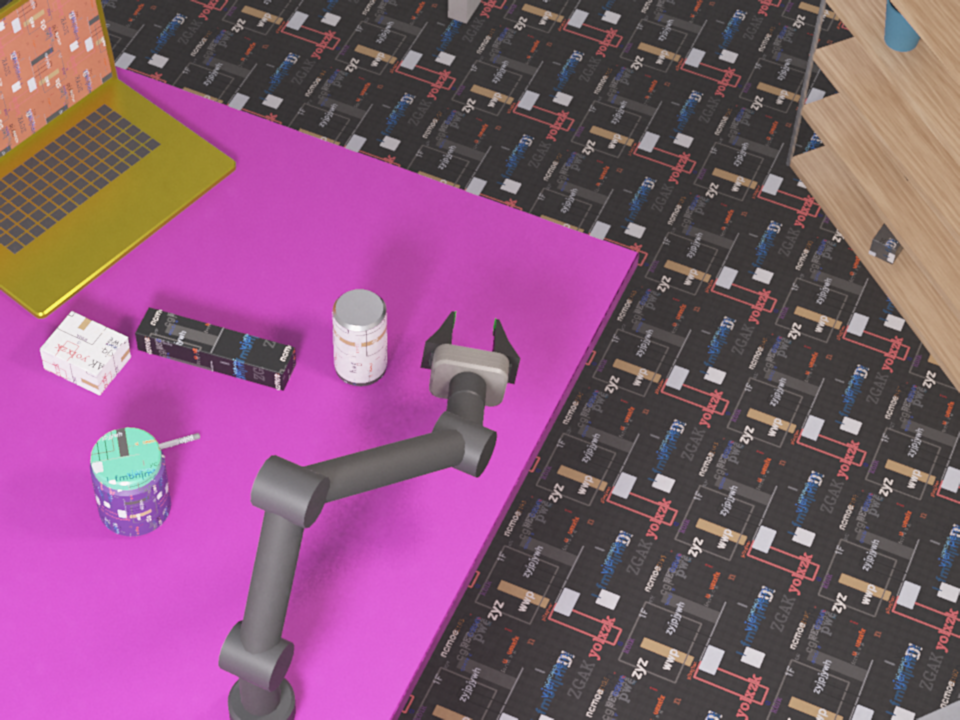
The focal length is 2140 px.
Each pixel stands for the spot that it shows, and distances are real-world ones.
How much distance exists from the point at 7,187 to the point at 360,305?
1.860ft

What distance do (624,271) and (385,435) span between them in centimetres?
41.0

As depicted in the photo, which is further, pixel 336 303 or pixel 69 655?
pixel 336 303

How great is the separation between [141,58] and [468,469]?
1.72 metres

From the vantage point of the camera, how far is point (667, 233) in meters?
3.66

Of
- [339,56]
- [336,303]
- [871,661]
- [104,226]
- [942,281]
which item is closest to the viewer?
[336,303]

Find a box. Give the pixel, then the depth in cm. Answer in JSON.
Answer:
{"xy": [85, 353], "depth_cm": 265.5}

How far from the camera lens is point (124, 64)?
12.661 ft

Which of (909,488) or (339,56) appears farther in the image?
(339,56)

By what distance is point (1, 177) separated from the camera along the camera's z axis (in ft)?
9.41

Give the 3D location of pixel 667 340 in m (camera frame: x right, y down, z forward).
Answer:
(0.309, -0.032, 3.517)

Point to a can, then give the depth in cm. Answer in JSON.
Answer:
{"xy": [360, 337], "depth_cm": 260.5}

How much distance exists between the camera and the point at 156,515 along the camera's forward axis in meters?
2.53

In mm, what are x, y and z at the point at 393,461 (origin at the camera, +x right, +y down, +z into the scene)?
(-93, 109, 2297)

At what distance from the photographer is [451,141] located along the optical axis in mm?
3770

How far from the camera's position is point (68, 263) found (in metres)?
2.78

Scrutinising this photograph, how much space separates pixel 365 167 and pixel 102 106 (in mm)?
377

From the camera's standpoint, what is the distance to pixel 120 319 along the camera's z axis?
274.3 cm

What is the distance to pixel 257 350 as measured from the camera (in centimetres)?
267.3
